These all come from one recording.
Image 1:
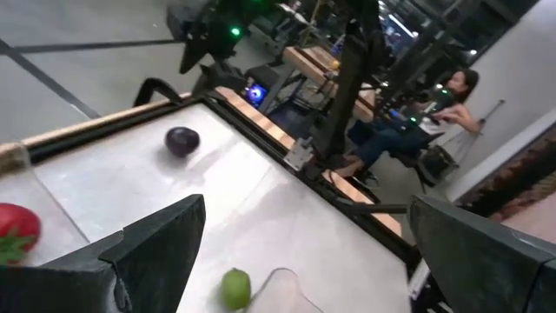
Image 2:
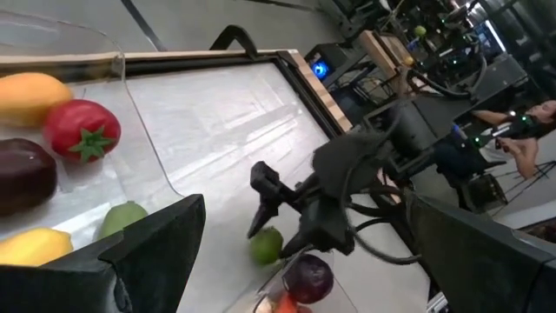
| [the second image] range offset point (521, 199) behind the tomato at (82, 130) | 436 cm |
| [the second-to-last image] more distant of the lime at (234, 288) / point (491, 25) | point (491, 25) |
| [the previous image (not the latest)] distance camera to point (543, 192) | 255 cm |
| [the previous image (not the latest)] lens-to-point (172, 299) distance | 8 cm |
